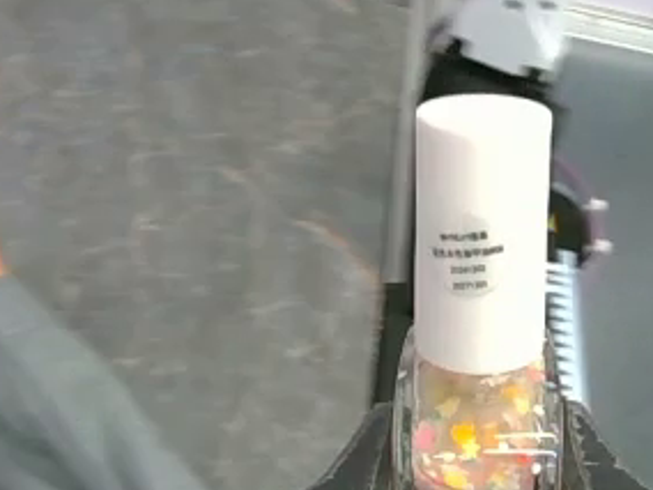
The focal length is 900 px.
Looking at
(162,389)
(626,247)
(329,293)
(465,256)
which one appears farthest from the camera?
(626,247)

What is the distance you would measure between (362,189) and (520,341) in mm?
546

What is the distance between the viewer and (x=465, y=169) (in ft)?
0.315

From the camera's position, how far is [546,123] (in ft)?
0.323

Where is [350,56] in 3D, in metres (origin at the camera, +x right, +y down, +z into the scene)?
(0.022, -0.152, 0.748)

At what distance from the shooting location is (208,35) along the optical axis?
74.0 centimetres

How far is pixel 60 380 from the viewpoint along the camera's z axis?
46.1 cm

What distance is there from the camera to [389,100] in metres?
0.718

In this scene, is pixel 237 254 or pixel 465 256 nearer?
pixel 465 256

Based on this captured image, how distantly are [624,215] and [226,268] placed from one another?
11.67 inches

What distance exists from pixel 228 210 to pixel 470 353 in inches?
20.52

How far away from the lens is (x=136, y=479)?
43.7 cm

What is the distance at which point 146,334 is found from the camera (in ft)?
1.783

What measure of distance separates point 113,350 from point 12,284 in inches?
2.50

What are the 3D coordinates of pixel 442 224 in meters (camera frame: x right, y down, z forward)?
(0.013, -0.002, 0.099)

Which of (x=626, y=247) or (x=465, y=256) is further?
(x=626, y=247)

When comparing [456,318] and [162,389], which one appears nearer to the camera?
[456,318]

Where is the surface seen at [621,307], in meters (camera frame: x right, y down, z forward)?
(0.202, 0.042, 0.595)

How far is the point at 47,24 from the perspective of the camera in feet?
2.376

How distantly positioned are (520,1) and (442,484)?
413 mm

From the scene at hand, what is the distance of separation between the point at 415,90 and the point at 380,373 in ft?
0.909

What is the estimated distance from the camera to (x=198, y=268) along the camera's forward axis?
1.909ft

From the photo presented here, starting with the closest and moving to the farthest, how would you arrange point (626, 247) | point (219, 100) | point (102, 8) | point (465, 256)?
point (465, 256) → point (626, 247) → point (219, 100) → point (102, 8)
